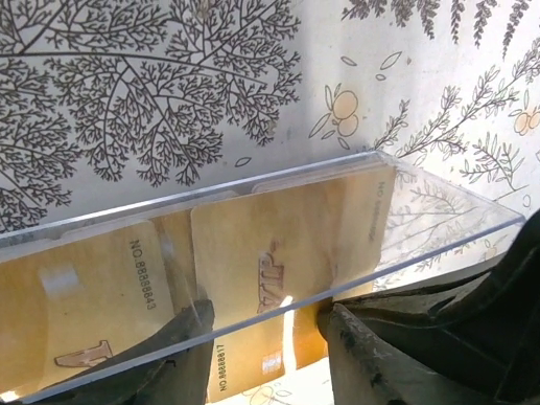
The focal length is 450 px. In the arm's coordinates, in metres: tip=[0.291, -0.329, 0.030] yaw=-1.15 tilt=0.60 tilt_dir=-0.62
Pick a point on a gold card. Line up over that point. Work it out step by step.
Gold card: pixel (51, 309)
Going straight down, the gripper lands at: (256, 300)
Gap right in the picture ≈ -0.062 m
Gap up in the picture ≈ 0.017 m
Picture right, in the arm's axes = (cos(yaw), sin(yaw)) = (cos(-1.15), sin(-1.15)) = (0.408, -0.913)
Picture up, in the arm's axes = (-sin(yaw), cos(yaw)) = (0.913, 0.408)
Move = gap right × picture right + gap up × picture up = -0.062 × (0.408, -0.913) + 0.017 × (0.913, 0.408) = (-0.010, 0.064) m
Goal = tip + move = (0.291, -0.329) + (-0.010, 0.064) = (0.281, -0.265) m
Length of the move = √((-0.010)² + 0.064²) = 0.065 m
Lined up already (within 0.02 m)? 0.065 ≥ 0.02, so no
